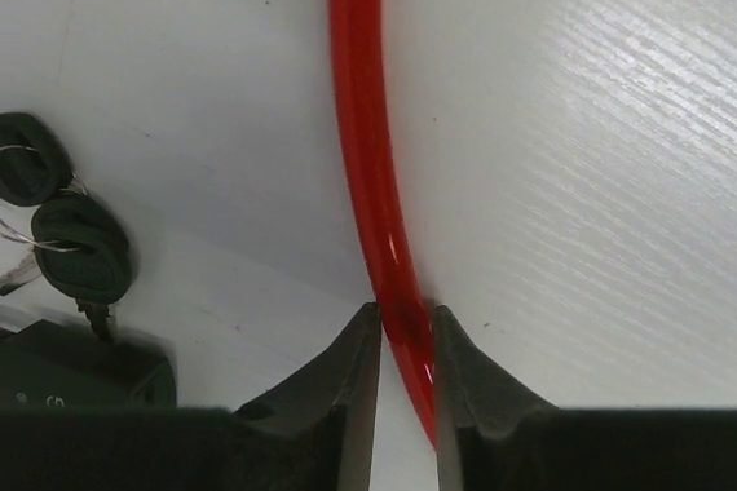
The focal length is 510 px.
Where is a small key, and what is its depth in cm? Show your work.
Pixel: (35, 167)
Edges: (36, 119), (36, 204)
Size in the image = 204 − 119 = 85 px
Real size ≈ 2.5 cm
Depth = focal length × real size ÷ size in the image = 510 × 2.5 ÷ 85 = 15.0 cm
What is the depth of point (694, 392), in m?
0.149
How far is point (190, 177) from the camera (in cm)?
14.4
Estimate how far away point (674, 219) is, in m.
0.128
